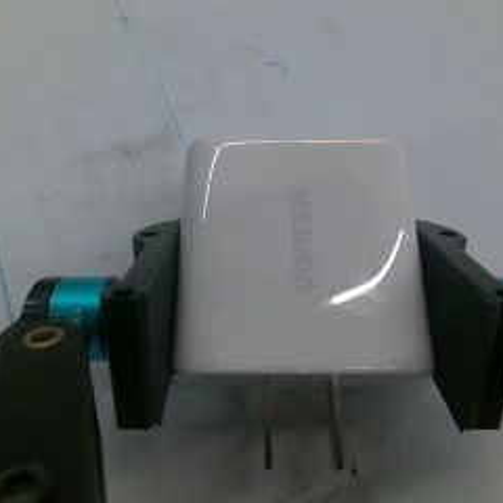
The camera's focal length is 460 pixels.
how wide is the small white plastic wall charger, more than 0.7 inches? Yes or no?
yes
What distance is the small white plastic wall charger from the camera at? Round it.
3 inches
